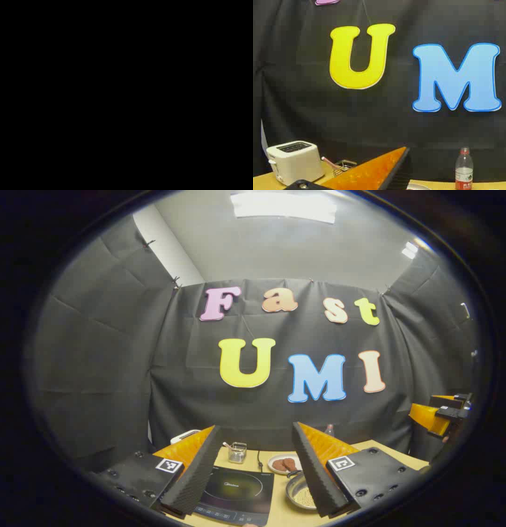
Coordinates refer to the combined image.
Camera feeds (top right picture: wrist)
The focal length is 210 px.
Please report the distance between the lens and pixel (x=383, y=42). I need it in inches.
Somewhere near 33.5 in.

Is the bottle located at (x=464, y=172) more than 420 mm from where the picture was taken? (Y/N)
Y

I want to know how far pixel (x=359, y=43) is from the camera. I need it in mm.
Somewhere near 901 mm.

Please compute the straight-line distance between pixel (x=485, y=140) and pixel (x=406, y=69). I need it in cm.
About 44.5 cm apart.

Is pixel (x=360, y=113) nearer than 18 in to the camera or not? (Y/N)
N

